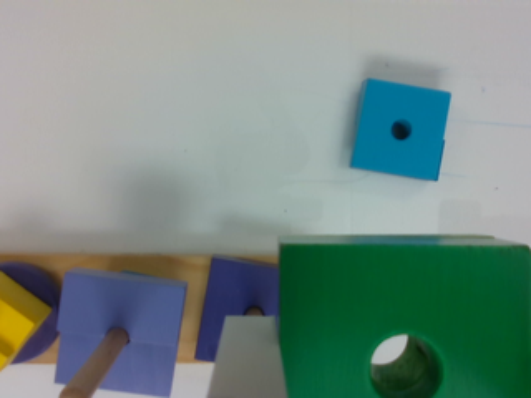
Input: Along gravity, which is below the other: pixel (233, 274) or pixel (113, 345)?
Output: pixel (233, 274)
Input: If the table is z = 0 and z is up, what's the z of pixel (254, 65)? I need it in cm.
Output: about 0.0 centimetres
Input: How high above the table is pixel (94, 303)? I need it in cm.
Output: about 9.0 centimetres
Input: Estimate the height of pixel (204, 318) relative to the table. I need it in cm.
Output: about 3.7 centimetres
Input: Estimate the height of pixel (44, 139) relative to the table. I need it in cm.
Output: about 0.0 centimetres
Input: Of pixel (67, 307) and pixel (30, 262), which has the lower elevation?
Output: pixel (30, 262)
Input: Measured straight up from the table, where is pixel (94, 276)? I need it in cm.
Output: about 8.9 centimetres
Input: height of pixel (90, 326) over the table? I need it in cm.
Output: about 9.1 centimetres
